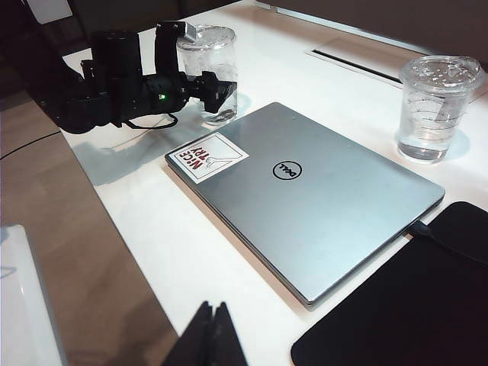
the laptop sideways correction (centimeters): 9.2 right
end effector advance needed to reach the white sticker (centimeters): 40.6
forward reach from the gripper tips to the laptop (centimeters): 28.7
the white sticker horizontal offset from tool tip (centimeters): 6.1 left
